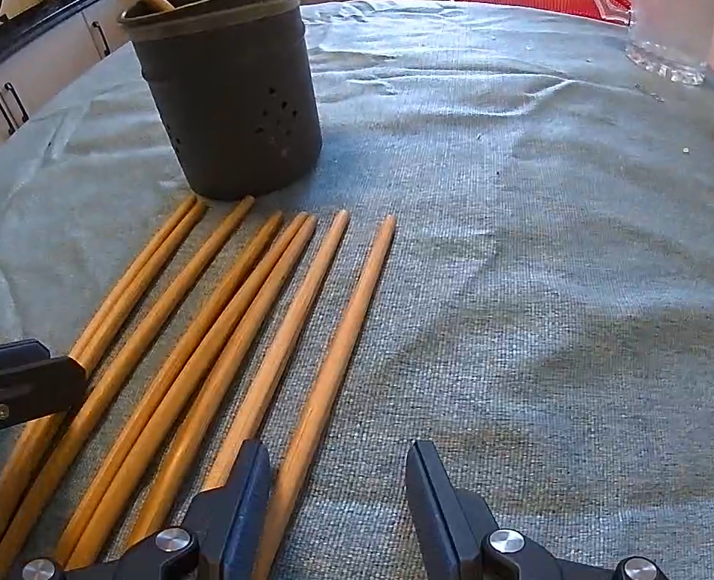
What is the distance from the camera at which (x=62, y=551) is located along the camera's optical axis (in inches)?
4.17

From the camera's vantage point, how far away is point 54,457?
127 millimetres

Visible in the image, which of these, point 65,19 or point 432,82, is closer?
point 432,82

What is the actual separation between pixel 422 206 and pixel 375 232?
2.6 centimetres

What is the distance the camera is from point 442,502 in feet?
0.28

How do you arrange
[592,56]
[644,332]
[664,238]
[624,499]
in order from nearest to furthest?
[624,499]
[644,332]
[664,238]
[592,56]

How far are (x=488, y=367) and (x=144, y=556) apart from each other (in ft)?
0.37

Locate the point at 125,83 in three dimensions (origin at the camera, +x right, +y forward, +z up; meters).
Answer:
(-0.220, 0.373, 0.207)

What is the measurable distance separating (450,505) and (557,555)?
47 mm

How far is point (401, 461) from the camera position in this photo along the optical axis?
0.410ft

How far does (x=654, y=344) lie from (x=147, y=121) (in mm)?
338

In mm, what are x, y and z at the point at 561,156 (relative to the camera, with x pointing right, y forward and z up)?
(107, 215, 71)

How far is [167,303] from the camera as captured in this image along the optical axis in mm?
170

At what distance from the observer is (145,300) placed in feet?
0.59

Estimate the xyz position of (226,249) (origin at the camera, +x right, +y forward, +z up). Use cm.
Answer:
(-5.7, 19.3, 1.8)

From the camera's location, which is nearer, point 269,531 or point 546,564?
point 546,564

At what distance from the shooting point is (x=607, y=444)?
4.69 inches

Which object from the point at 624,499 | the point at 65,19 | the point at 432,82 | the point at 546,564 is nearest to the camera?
the point at 546,564

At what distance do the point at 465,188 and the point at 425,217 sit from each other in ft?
0.09

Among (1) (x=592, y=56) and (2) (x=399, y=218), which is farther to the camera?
(1) (x=592, y=56)

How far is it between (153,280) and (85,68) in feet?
4.31

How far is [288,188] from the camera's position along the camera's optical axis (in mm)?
216

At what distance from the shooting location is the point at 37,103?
92.9 centimetres
